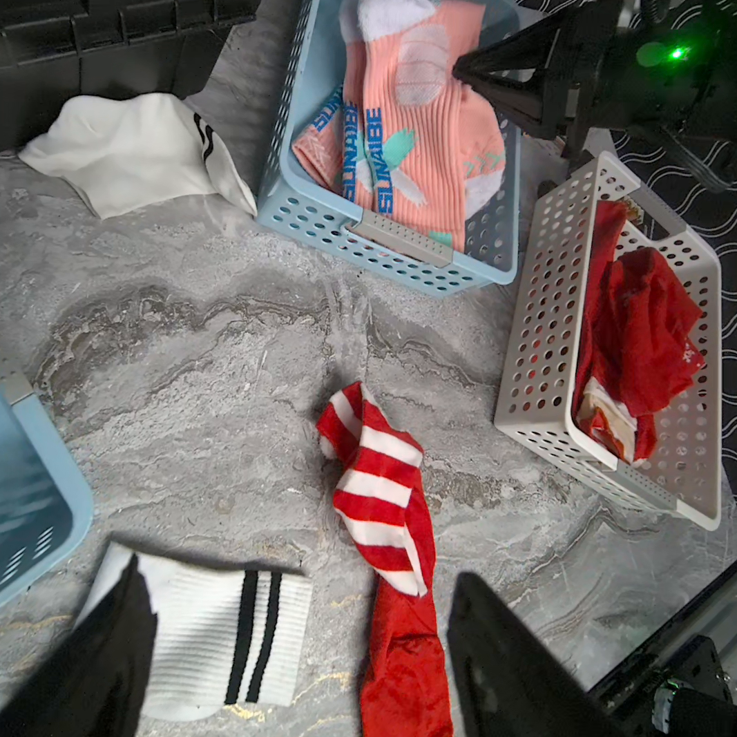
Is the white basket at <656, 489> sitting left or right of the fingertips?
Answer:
Right, as far as I can tell.
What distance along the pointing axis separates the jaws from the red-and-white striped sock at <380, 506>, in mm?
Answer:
Estimated 182 mm.
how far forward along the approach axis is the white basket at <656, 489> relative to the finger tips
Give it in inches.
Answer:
Roughly 9.1 in.
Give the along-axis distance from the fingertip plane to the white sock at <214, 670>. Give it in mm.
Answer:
Close to 100 mm.
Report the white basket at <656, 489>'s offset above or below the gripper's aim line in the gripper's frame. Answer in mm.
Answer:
The TCP, moving up or down in the end effector's frame to center on the white basket at <656, 489>, needs to go 190 mm down.
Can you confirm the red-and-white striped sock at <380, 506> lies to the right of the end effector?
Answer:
yep
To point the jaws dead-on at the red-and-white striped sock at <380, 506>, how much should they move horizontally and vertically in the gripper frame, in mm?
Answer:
Move 54 mm right and 160 mm down.
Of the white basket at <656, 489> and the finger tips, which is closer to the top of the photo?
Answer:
The white basket at <656, 489> is closer to the top edge than the finger tips.
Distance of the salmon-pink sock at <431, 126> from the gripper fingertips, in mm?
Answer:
roughly 363 mm
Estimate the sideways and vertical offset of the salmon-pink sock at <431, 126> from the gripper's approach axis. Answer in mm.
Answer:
Move the gripper 102 mm right and 64 mm up.
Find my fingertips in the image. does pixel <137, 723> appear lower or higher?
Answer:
Pixel <137, 723> is lower in the image.
